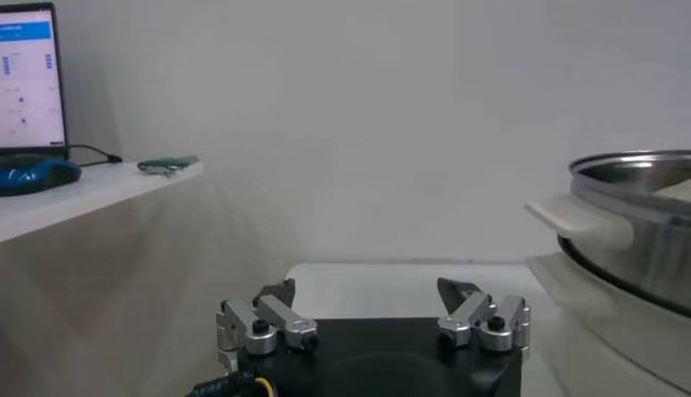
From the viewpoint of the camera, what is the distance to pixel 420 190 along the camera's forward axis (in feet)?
2.052

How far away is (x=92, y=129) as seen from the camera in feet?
2.249

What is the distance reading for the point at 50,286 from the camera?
793 mm

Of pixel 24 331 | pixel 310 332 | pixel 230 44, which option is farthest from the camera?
pixel 24 331

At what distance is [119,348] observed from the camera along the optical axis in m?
0.809

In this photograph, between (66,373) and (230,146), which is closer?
(230,146)

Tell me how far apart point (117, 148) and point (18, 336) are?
0.564 meters

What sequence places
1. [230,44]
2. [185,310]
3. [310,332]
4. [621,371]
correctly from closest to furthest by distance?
[310,332] → [621,371] → [230,44] → [185,310]

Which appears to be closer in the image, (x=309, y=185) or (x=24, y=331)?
(x=309, y=185)

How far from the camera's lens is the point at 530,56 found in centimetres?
54.8

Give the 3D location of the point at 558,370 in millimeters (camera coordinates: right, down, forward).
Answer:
(215, 173, 360)

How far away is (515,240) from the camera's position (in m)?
0.624

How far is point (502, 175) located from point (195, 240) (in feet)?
1.945

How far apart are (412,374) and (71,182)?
1.564 ft

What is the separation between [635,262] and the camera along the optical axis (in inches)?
9.52

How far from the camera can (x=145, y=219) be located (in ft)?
2.356

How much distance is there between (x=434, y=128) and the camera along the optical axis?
0.596 metres

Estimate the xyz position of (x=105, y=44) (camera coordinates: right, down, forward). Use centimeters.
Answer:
(-44.6, -28.7, 64.2)

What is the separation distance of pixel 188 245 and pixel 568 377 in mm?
663

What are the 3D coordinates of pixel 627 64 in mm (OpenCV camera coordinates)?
(423, -209, 532)

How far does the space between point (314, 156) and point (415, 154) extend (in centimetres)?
17.7

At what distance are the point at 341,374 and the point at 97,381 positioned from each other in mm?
1002
